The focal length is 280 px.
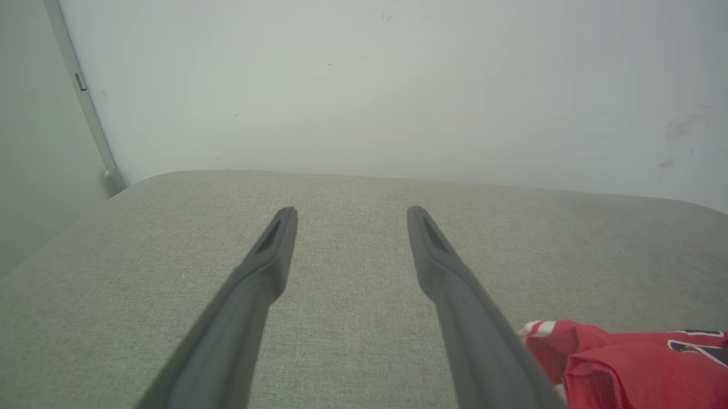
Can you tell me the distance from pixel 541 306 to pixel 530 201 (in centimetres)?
22.5

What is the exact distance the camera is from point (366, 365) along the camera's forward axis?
20.0 centimetres

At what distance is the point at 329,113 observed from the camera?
24.32 inches

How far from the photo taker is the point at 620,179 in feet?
2.25

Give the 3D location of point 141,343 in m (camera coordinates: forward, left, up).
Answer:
(0.199, 0.165, -0.110)

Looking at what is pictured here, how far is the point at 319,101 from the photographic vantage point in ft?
1.99

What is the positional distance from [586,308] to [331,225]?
269 mm

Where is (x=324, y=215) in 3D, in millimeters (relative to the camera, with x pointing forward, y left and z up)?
(355, 50, -24)

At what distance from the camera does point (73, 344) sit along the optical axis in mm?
194

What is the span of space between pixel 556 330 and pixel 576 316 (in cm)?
9.7

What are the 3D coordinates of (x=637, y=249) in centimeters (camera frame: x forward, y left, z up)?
(33.4, -34.3, -6.7)

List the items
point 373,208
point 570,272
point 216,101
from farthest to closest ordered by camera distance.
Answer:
point 216,101 > point 373,208 > point 570,272

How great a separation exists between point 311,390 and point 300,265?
11.4cm

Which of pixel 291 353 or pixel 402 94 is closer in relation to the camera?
pixel 291 353

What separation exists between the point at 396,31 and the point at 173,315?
56.7 cm

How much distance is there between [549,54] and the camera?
0.55 meters

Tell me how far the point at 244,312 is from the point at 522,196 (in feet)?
1.55

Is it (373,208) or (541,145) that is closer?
(373,208)

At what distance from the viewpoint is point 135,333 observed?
0.20 m

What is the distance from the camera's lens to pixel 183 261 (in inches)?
10.68

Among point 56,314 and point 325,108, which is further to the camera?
point 325,108

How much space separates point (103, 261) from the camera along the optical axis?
0.882 ft

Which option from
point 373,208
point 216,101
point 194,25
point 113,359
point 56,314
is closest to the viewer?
point 113,359
